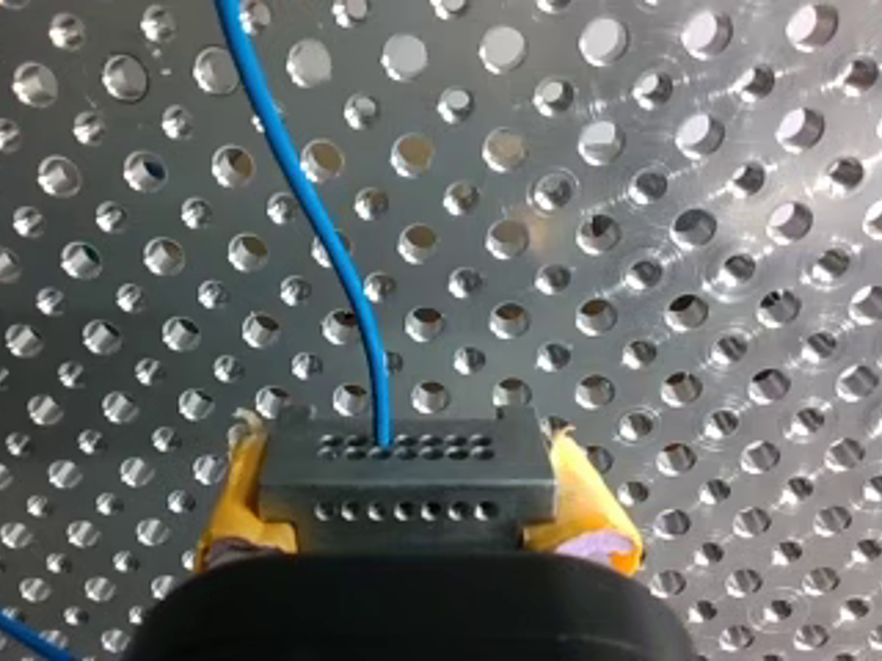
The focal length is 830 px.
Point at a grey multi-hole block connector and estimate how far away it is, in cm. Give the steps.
Pixel: (442, 491)
Edges: (260, 483), (552, 479)
Size in pixels = √((552 − 260)² + (483 − 479)²) = 292 px
Real size ≈ 4.1 cm
Depth = focal length × real size / size in pixels = 830 × 4.1 / 292 = 11.7 cm
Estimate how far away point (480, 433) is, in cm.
12.5
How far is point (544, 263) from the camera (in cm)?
18.9
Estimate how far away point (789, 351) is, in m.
0.195
